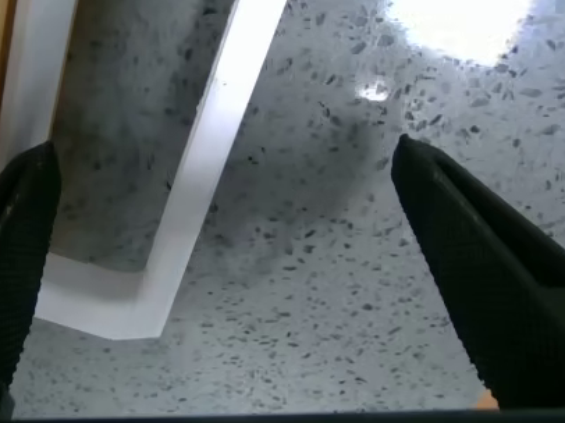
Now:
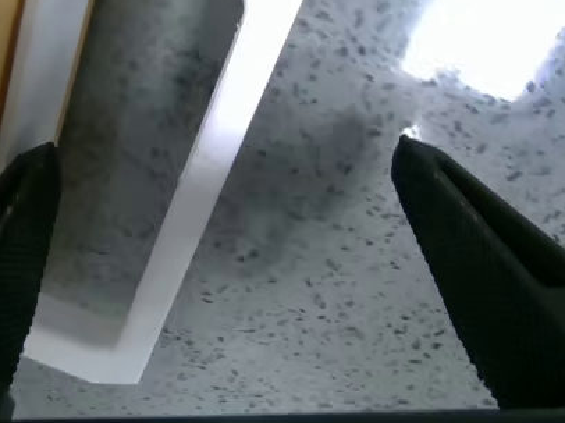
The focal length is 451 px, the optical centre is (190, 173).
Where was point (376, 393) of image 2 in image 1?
[256, 306]
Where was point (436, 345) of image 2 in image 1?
[308, 248]
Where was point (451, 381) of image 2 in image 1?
[329, 287]
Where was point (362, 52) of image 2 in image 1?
out of view
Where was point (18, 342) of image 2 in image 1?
on the gripper
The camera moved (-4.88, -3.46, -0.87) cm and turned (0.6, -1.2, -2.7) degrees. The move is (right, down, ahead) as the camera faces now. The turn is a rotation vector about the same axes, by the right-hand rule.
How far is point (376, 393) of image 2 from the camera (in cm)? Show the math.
Match in image 1: (256, 306)
Lens distortion: small
With the camera's turn undone = (256, 306) rotated by (-0.6, 1.2, 2.7) degrees = (259, 315)
Parallax in x = 259 − 376 = -117 px
Pixels from centre = 259 − 190 = 69 px
Depth = (focal length × move right − pixels from centre × move ahead) ÷ parallax = (451 × (-4.88) − 69 × (-0.87)) ÷ (-117) = (-2200.88 − (-60.03)) ÷ (-117) = -2140.85 ÷ (-117) = 18.3 cm
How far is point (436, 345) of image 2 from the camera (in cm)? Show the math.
Match in image 1: (308, 248)
Lens distortion: small
With the camera's turn undone = (308, 248) rotated by (-0.6, 1.2, 2.7) degrees = (315, 259)
Parallax in x = 315 − 436 = -121 px
Pixels from centre = 315 − 190 = 125 px
Depth = (focal length × move right − pixels from centre × move ahead) ÷ parallax = (451 × (-4.88) − 125 × (-0.87)) ÷ (-121) = (-2200.88 − (-108.75)) ÷ (-121) = -2092.13 ÷ (-121) = 17.3 cm
